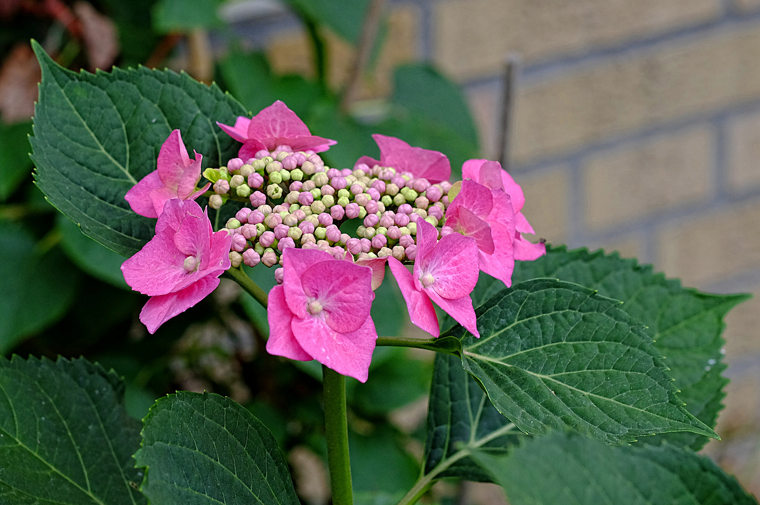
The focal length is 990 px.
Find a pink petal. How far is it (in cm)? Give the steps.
Pixel: (337, 345)
Endpoints: (290, 327), (371, 358)
Apparent size = √((371 - 290)² + (358 - 327)²) = 87 px
Physical size ≈ 2.9 cm
Depth = focal length · physical size / apparent size = 990 · 2.9 / 87 = 33.0 cm
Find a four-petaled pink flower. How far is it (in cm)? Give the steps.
Pixel: (178, 262)
Endpoints: (146, 326), (204, 212)
Apparent size = √((204 - 146)² + (326 - 212)²) = 128 px
Physical size ≈ 4.4 cm
Depth = focal length · physical size / apparent size = 990 · 4.4 / 128 = 34.0 cm
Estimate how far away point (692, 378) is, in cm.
42.5
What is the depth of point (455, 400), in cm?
44.1
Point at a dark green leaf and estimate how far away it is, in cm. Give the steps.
Pixel: (572, 365)
Endpoints: (457, 327), (715, 436)
Apparent size = √((715 - 457)² + (436 - 327)²) = 280 px
Physical size ≈ 9.9 cm
Depth = focal length · physical size / apparent size = 990 · 9.9 / 280 = 35.0 cm
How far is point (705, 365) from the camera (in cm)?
42.6
